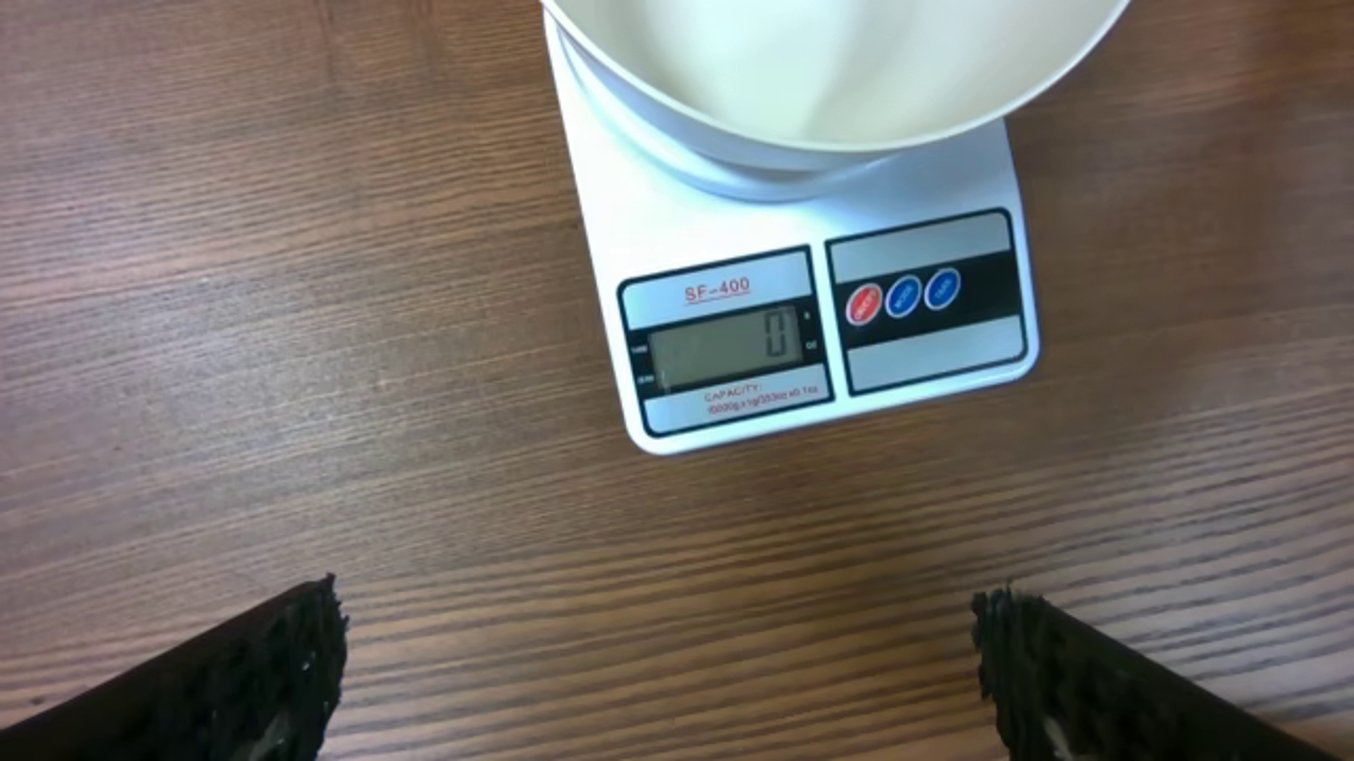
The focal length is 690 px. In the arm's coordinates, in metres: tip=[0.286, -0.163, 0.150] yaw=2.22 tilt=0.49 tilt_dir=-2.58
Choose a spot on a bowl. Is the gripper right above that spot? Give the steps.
Bowl: at (824, 85)
Where the gripper would land: (655, 487)
Offset right in the image ≈ 0.052 m
Offset up in the image ≈ 0.133 m
Image right, in the arm's axes = (cos(yaw), sin(yaw)) = (cos(2.22), sin(2.22)) = (-0.605, 0.797)
Image up, in the arm's axes = (-sin(yaw), cos(yaw)) = (-0.797, -0.605)
Move = offset right × image right + offset up × image up = 0.052 × (-0.605, 0.797) + 0.133 × (-0.797, -0.605) = (-0.137, -0.039) m
Goal = tip + move = (0.286, -0.163) + (-0.137, -0.039) = (0.149, -0.202) m
Length of the move = √((-0.137)² + (-0.039)²) = 0.142 m
Lined up (within 0.02 m)? 0.142 ≥ 0.02, so no
